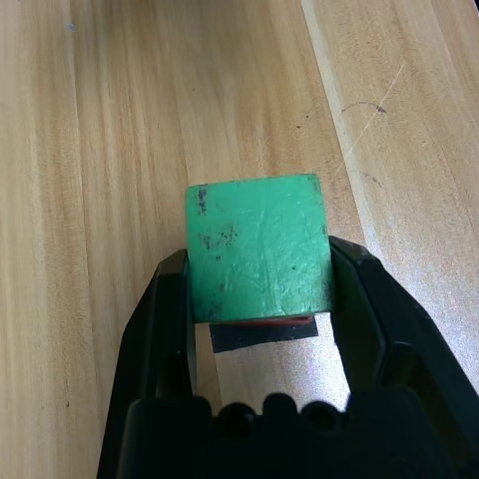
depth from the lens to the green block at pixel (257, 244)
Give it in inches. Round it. 4in
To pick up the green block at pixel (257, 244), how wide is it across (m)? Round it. 0.04m
